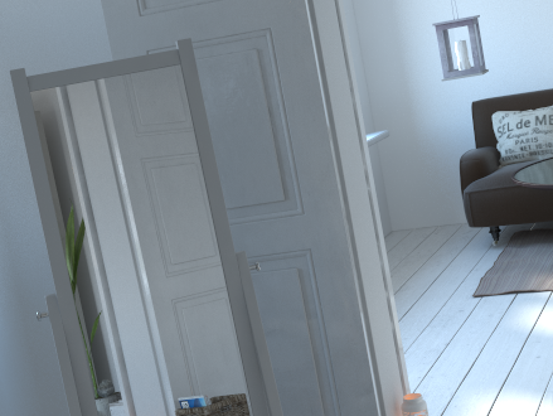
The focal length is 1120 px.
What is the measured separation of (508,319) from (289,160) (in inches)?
78.8

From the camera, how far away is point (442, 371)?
4597 millimetres

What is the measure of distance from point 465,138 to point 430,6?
909mm

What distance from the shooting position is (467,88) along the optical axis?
7.43 m

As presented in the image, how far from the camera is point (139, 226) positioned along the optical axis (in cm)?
300

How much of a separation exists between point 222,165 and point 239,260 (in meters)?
0.63

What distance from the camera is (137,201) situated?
300cm

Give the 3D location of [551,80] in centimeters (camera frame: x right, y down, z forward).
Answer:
(178, -83, 722)

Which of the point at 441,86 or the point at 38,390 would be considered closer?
the point at 38,390

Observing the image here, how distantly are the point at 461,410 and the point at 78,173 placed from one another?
1.86 meters

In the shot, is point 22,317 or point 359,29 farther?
point 359,29

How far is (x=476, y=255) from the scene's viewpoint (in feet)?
21.6

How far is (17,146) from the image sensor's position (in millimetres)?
4077

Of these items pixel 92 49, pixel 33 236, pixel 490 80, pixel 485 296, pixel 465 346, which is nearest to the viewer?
pixel 92 49

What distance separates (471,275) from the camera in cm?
612

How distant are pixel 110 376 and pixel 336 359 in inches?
36.4

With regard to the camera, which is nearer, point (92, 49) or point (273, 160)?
point (273, 160)

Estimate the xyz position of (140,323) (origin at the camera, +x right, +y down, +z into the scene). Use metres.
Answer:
(-0.36, 0.31, 3.01)

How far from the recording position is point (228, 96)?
3573mm

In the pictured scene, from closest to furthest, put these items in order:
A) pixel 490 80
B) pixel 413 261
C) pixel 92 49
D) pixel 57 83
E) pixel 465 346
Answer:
pixel 57 83
pixel 92 49
pixel 465 346
pixel 413 261
pixel 490 80

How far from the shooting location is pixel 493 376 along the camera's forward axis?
4.42m

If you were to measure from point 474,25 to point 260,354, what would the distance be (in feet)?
11.5

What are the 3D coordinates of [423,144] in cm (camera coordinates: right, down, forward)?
(101, -44, 762)
